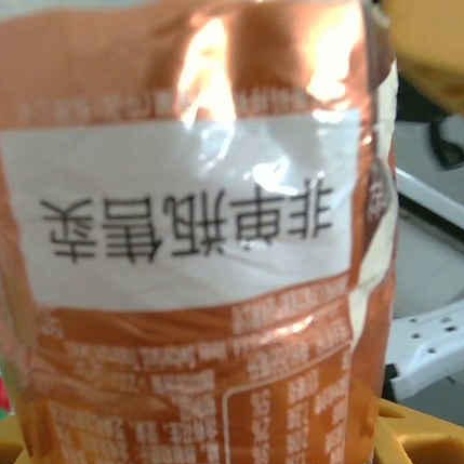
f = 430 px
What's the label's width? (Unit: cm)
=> 2.1 cm
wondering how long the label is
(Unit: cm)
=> 4.2 cm
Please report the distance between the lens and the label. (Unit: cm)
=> 5.0 cm
